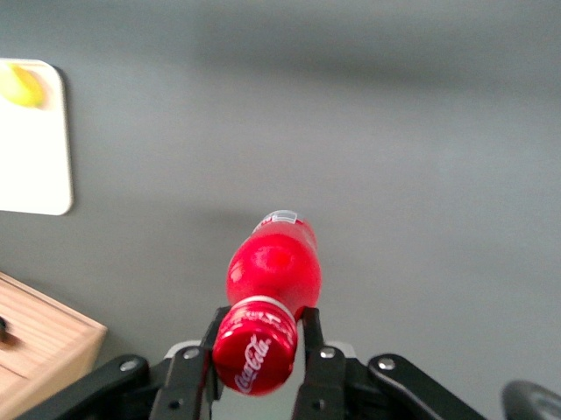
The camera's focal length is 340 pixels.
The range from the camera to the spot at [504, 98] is 496 mm.
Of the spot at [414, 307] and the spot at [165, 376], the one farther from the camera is the spot at [414, 307].
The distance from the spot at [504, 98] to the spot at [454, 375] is 471 mm.
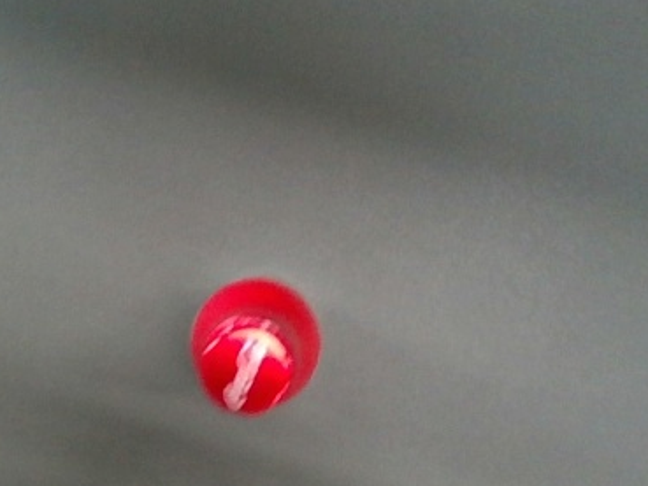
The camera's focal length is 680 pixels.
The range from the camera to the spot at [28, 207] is 356 mm.
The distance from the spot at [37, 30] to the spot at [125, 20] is 48 mm.
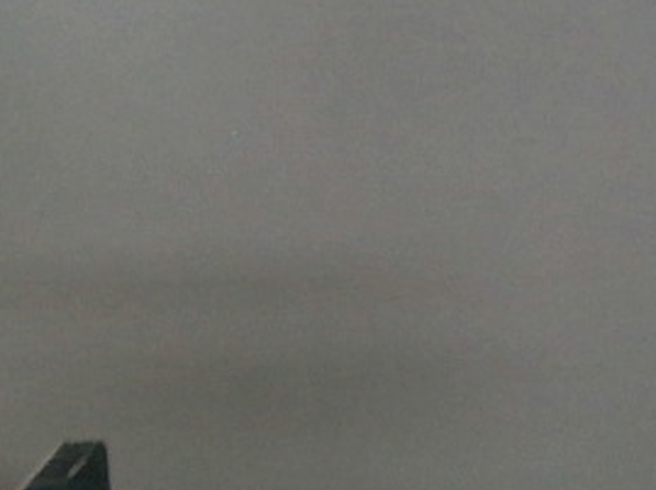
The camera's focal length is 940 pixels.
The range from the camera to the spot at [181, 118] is 557 mm.
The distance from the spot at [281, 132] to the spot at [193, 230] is 80 mm.
